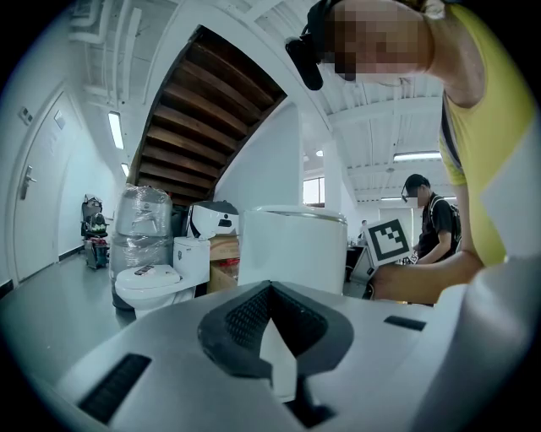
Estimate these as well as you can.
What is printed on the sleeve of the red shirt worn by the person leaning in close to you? The shirt is yellow, not red.
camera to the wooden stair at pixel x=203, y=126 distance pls 1.33m
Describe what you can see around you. A fisheye view shows a bright indoor space with white walls, a grey floor and a wooden staircase seen from below. A white toilet, plastic-wrapped items and some boxes are near the stairs, with a large white rounded object in the middle. On the right, a person in yellow leans in close, and another person in a dark shirt and cap is further back.
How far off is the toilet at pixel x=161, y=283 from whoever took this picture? 0.62m
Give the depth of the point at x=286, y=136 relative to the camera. 1.38m
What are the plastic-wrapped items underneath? The wooden staircase.
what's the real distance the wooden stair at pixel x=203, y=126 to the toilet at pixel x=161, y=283 1.75m
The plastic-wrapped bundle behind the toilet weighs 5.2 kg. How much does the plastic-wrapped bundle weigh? The plastic-wrapped bundle weighs 5.2 kg.
